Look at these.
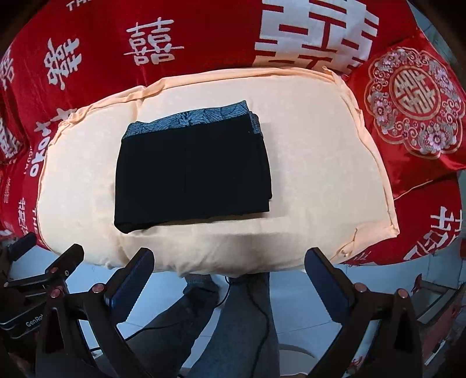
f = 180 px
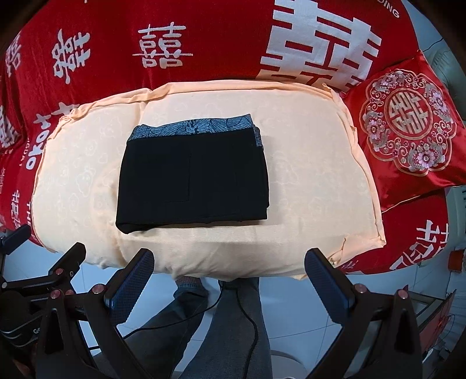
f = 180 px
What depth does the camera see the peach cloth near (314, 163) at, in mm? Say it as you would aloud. Three hundred eighty-one millimetres
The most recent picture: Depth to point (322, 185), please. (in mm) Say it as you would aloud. Three hundred sixty-nine millimetres
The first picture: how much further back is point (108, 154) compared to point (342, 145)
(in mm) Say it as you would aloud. Fifty-eight millimetres
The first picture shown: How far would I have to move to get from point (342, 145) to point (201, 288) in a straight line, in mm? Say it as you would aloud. Seven hundred sixteen millimetres
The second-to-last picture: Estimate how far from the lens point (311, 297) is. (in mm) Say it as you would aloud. Seven hundred fifty-nine millimetres
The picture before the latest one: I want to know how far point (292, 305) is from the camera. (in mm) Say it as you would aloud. Seven hundred sixty millimetres
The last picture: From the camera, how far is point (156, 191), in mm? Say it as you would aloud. Two hundred ninety-four millimetres
